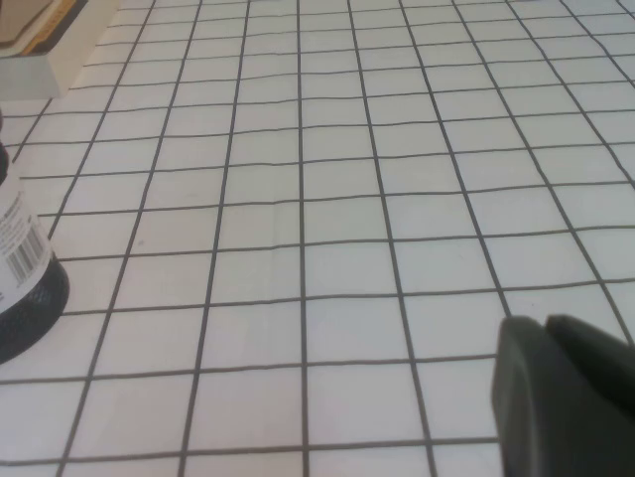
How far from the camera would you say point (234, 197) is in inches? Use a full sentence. The camera is separated from point (234, 197) by 14.2 inches.
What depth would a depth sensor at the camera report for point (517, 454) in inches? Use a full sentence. The image puts point (517, 454) at a depth of 4.1 inches.
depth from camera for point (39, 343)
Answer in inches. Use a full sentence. In this image, the depth of point (39, 343) is roughly 11.2 inches.
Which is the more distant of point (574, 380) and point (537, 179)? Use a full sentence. From the camera's viewpoint, the farther of point (574, 380) and point (537, 179) is point (537, 179).
